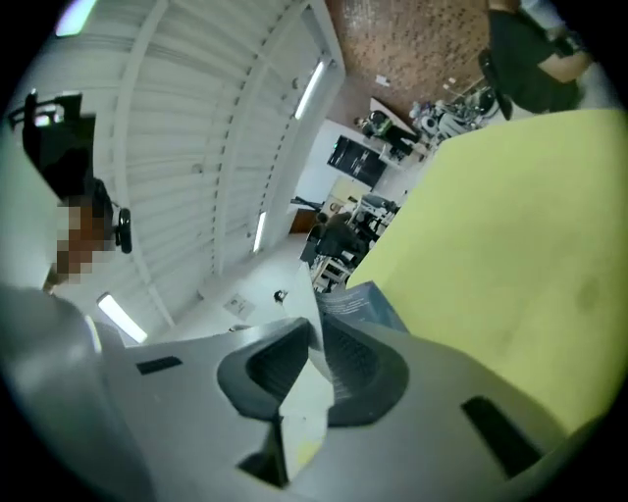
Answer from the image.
**How big is the depth gap between the surface at (x=270, y=204) and the surface at (x=210, y=304)?**
1.10 m

**Does the surface at (x=232, y=215) lie farther from the camera than the surface at (x=376, y=141)? Answer yes or no.**
No

**how about the surface at (x=350, y=138), is it farther than 4.2 m from the camera
Answer yes or no.**
Yes

**depth from camera for the surface at (x=307, y=131)**
3.15 m

**How far away from the viewer does the surface at (x=227, y=219) sit?**
2.83 m

**What is the true 3D distance from the surface at (x=350, y=138) to the surface at (x=210, y=304)?**
9.34 m

